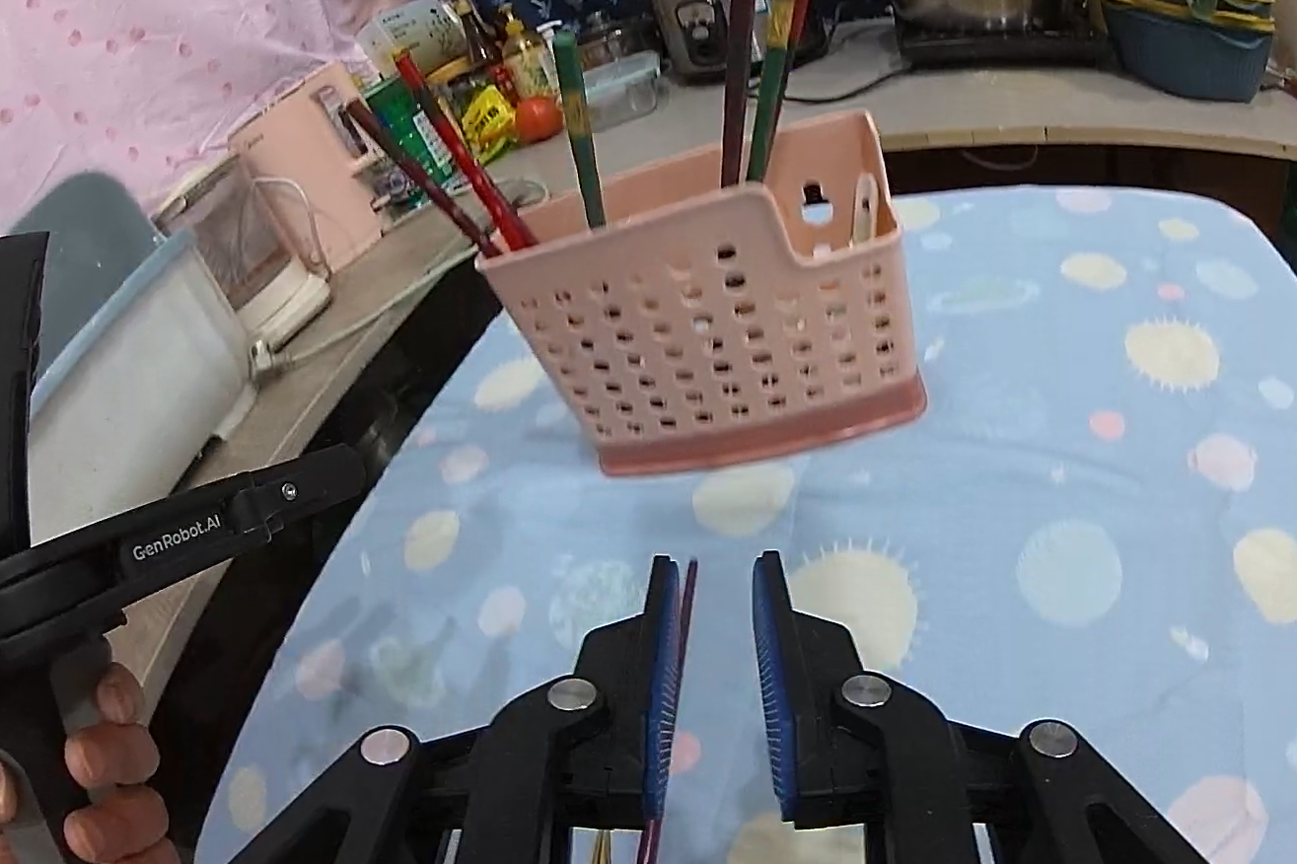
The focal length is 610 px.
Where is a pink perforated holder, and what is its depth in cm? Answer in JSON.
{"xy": [706, 329], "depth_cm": 26.9}
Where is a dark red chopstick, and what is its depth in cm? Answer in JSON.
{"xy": [355, 111], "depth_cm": 21.3}
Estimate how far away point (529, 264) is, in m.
0.248
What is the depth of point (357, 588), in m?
0.344
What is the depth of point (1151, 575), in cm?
20.0
